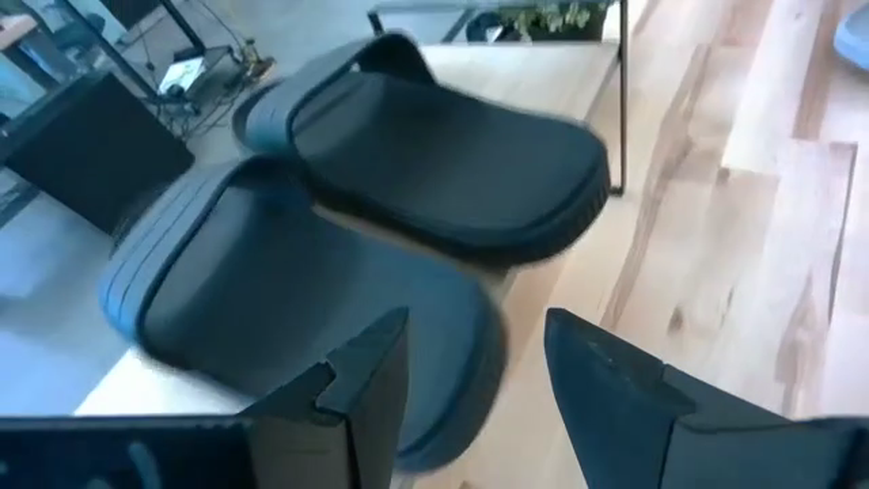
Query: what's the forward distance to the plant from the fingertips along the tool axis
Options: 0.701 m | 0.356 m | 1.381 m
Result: 0.356 m
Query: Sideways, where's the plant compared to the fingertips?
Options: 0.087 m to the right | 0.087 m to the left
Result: 0.087 m to the right
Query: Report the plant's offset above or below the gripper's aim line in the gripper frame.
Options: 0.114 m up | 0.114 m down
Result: 0.114 m up
